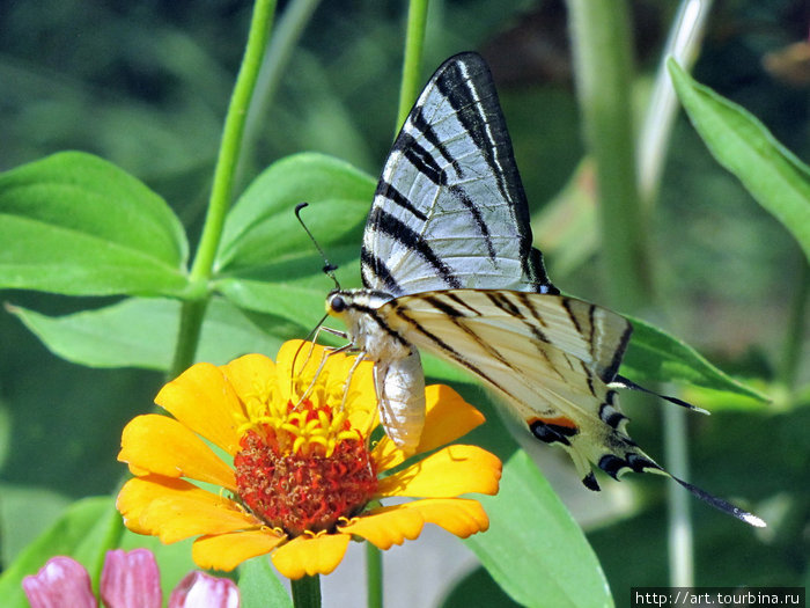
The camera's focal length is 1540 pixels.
In camera coordinates, the broad green leaf at 152,332 has a depth of 27 cm.
From the viewpoint of this photo, the orange zinnia flower is 22 cm away.
In the real scene, the orange zinnia flower at 294,462 and the scarce swallowtail butterfly at 483,290 are separated by 4 cm, point to point.
The estimated depth of the scarce swallowtail butterfly at 483,290 from the camera is 21 cm.
The distance between the lens and the spot at 626,290 is 30 cm.
As far as I can tell, the spot at 562,206 is 36 cm from the camera.
Seen from the camera, the spot at 64,393 lies further off than the spot at 565,389 by about 7 cm.
